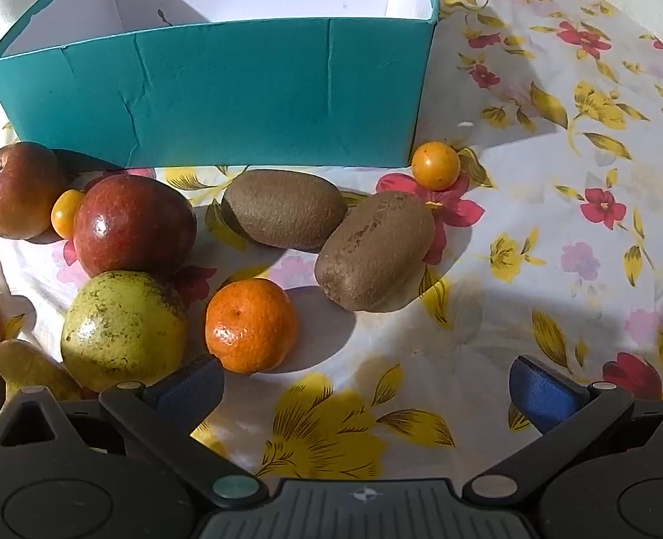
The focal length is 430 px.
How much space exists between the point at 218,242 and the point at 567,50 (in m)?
0.40

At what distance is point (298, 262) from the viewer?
244mm

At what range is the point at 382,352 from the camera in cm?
21.5

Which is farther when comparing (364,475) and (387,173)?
(387,173)

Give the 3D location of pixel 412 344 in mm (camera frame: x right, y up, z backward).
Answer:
(41, -38, -217)

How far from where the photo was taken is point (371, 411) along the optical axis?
19.9cm

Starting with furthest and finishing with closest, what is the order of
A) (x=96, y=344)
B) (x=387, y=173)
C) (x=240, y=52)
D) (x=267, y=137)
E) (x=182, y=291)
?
(x=387, y=173) → (x=267, y=137) → (x=182, y=291) → (x=240, y=52) → (x=96, y=344)

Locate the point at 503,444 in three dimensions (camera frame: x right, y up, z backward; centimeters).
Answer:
(8.2, -8.7, -19.1)

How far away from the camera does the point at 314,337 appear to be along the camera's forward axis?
22.0 cm

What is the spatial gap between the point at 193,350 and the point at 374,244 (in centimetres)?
10.5

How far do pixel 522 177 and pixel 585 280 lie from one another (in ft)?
0.28

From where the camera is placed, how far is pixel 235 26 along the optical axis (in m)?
0.18

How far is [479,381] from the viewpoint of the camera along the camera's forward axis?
0.681 ft

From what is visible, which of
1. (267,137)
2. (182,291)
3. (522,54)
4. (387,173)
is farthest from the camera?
(522,54)

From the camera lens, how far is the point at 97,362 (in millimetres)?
165

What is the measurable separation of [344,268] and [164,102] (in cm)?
14.0

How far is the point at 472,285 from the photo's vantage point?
9.23 inches

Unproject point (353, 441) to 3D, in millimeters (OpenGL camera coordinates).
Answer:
(9, -79, -192)

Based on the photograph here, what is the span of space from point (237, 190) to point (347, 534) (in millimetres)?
198

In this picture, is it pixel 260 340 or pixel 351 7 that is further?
pixel 351 7

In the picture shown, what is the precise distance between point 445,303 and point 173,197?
150mm

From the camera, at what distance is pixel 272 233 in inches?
8.77

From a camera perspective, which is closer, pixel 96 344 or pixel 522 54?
pixel 96 344
